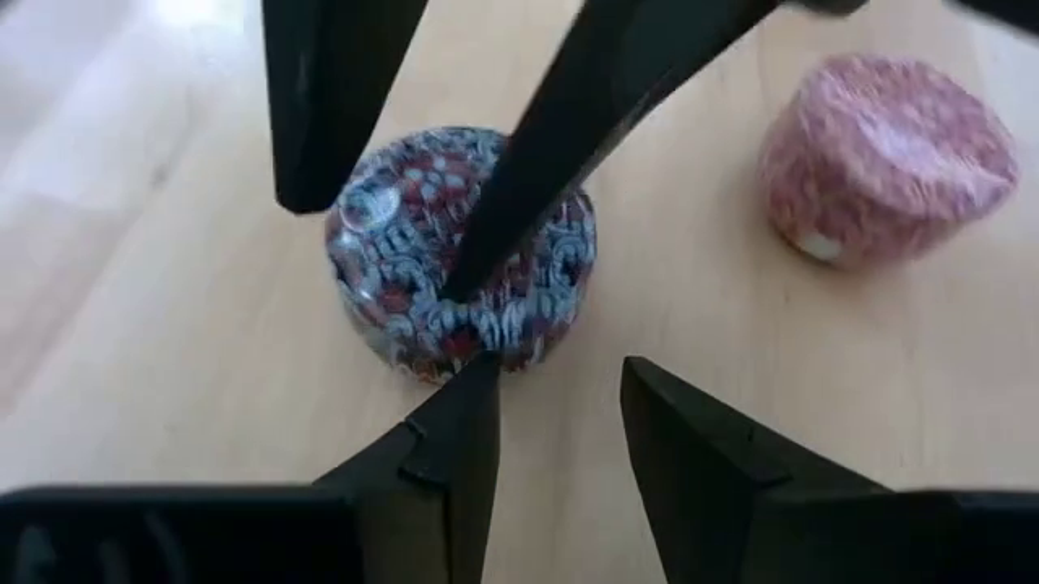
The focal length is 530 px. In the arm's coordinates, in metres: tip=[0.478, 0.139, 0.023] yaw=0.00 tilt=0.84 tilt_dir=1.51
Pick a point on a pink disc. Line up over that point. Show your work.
Pink disc: pixel (888, 164)
Where the gripper would land: (547, 420)
Error right in the image ≈ 0.088 m
Error up in the image ≈ 0.061 m
Image right, in the arm's axes = (cos(yaw), sin(yaw)) = (cos(0.00), sin(0.00)) = (1.000, 0.000)
Image up, in the arm's axes = (-sin(yaw), cos(yaw)) = (0.000, 1.000)
Move = error right × image right + error up × image up = 0.088 × (1.000, 0.000) + 0.061 × (0.000, 1.000) = (0.088, 0.061) m
Target = tip + move = (0.478, 0.139) + (0.088, 0.061) = (0.566, 0.200) m
Length of the move = √(0.088² + 0.061²) = 0.107 m
Already lined up (within 0.02 m)? 0.107 ≥ 0.02, so no
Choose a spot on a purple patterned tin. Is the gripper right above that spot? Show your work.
Purple patterned tin: pixel (409, 195)
Where the gripper would land: (547, 420)
Error right in the image ≈ -0.035 m
Error up in the image ≈ 0.038 m
Image right, in the arm's axes = (cos(yaw), sin(yaw)) = (cos(0.00), sin(0.00)) = (1.000, 0.000)
Image up, in the arm's axes = (-sin(yaw), cos(yaw)) = (0.000, 1.000)
Move = error right × image right + error up × image up = -0.035 × (1.000, 0.000) + 0.038 × (0.000, 1.000) = (-0.035, 0.038) m
Target = tip + move = (0.478, 0.139) + (-0.035, 0.038) = (0.443, 0.177) m
Length of the move = √((-0.035)² + 0.038²) = 0.052 m
Lined up (within 0.02 m)? 0.052 ≥ 0.02, so no
